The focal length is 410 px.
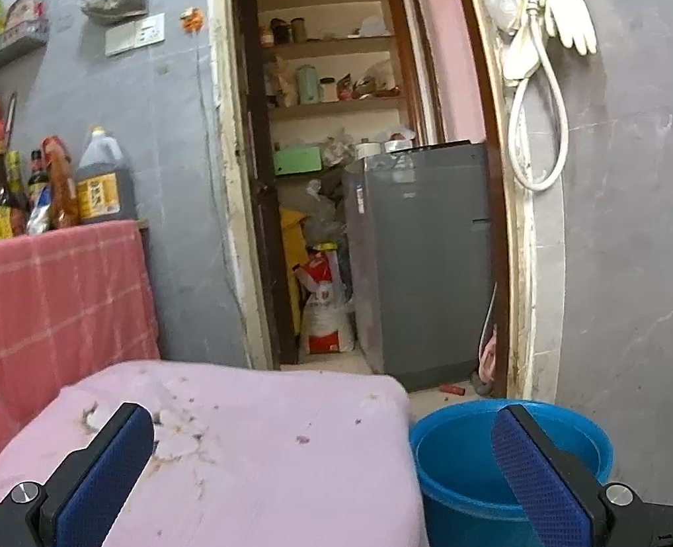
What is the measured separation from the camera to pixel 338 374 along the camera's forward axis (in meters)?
0.574

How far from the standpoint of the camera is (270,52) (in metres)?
1.989

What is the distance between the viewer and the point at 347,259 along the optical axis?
1923mm

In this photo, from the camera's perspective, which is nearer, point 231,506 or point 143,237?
point 231,506

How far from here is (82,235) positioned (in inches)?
23.91

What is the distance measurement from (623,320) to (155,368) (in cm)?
91.2

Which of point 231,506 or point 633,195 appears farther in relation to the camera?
point 633,195

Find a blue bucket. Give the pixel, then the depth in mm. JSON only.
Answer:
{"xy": [480, 522], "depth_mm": 334}

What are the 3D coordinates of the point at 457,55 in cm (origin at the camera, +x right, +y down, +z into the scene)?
(53.0, -94.0, 152.0)

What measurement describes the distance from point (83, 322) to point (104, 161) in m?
0.435

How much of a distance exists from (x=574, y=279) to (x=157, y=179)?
106.8cm

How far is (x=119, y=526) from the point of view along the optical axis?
244 mm

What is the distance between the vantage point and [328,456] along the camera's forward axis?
371 millimetres

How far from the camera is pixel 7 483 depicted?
26.1 centimetres

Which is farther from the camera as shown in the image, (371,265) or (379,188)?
(371,265)

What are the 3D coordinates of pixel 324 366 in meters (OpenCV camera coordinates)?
(-0.049, 0.401, 1.736)

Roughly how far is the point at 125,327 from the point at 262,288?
37.7 centimetres

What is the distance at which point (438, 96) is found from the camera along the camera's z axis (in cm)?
189.2
